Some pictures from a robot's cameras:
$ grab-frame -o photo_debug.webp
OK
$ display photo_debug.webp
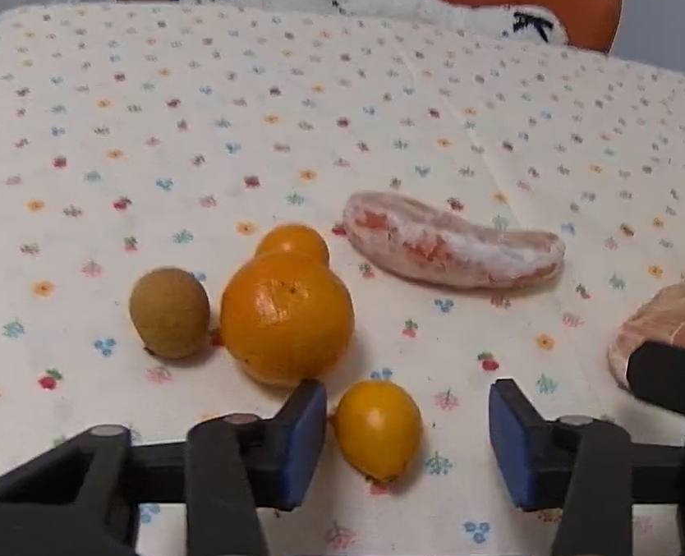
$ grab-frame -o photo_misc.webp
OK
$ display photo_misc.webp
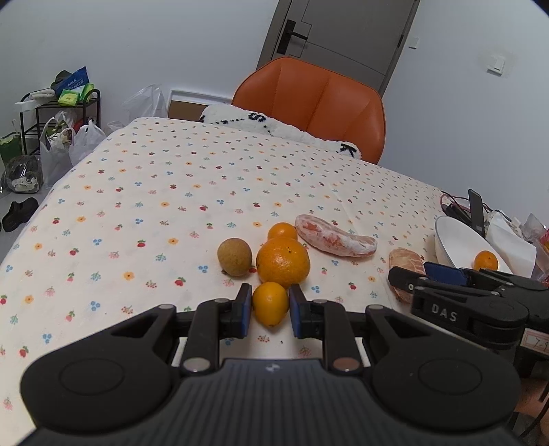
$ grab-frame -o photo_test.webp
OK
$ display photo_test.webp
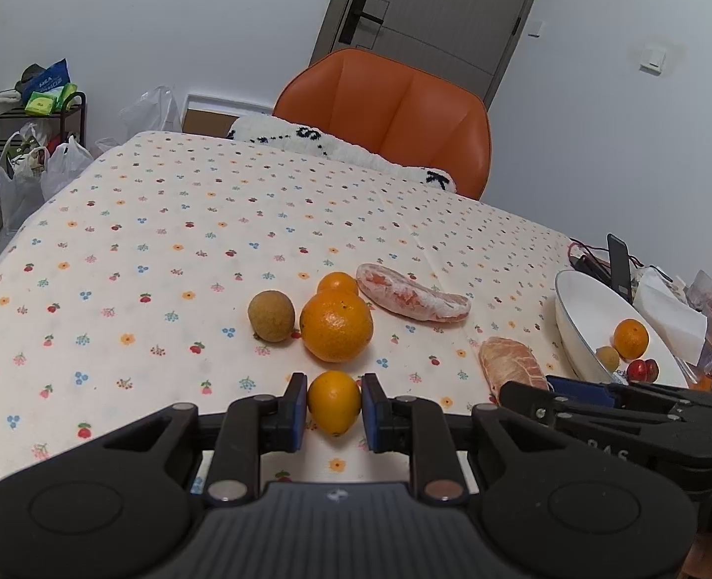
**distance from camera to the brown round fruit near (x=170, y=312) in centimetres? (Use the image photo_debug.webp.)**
The camera is 17.5 centimetres from the brown round fruit near (x=170, y=312).

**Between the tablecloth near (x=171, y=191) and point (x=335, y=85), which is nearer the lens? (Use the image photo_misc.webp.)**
The tablecloth near (x=171, y=191).

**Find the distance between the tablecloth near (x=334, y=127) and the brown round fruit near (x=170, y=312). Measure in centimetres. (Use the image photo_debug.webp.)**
Looks like 16.3 centimetres.

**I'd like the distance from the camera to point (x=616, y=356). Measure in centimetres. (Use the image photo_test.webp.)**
Close to 26.8 centimetres.

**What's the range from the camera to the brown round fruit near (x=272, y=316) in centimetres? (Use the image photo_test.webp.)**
Around 18.8 centimetres.

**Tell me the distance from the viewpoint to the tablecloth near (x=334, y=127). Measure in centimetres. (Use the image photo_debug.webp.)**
Its depth is about 30.5 centimetres.

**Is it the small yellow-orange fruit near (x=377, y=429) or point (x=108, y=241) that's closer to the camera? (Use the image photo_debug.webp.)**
The small yellow-orange fruit near (x=377, y=429) is nearer the lens.

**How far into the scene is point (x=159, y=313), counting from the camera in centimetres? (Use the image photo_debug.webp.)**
Around 17.5 centimetres.

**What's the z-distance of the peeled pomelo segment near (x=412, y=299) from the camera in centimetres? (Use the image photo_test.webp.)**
Somewhere near 24.1 centimetres.

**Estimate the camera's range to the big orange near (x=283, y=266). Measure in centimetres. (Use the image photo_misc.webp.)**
17.2 centimetres, roughly.

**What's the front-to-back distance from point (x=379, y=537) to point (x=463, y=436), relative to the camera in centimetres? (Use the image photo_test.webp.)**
Roughly 5.2 centimetres.

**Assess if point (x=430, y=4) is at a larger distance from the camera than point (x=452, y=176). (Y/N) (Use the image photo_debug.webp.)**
Y.

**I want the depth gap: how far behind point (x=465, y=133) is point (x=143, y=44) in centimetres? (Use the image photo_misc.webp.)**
21.2 centimetres behind.

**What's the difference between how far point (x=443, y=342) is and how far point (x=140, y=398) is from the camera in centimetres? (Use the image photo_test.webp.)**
10.7 centimetres, approximately.

